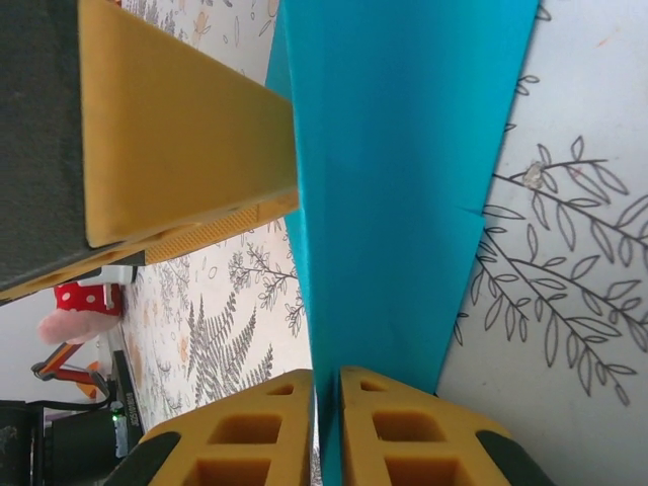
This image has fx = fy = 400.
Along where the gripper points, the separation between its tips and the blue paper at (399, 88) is seventeen millimetres.
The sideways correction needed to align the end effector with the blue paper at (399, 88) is fourteen millimetres to the right.
